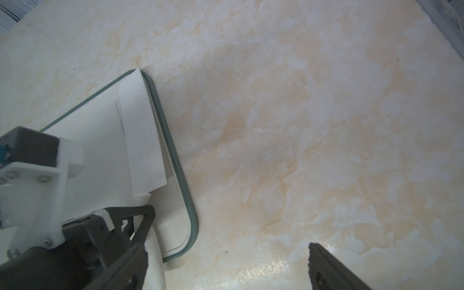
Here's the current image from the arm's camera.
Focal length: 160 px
The cream speckled knife at pixel (x=141, y=130) left of the gripper? True or false?
Answer: True.
How far to go forward till I'm level with the cream speckled knife at pixel (x=141, y=130) in millimeters? No need to be exact.
Answer: 171
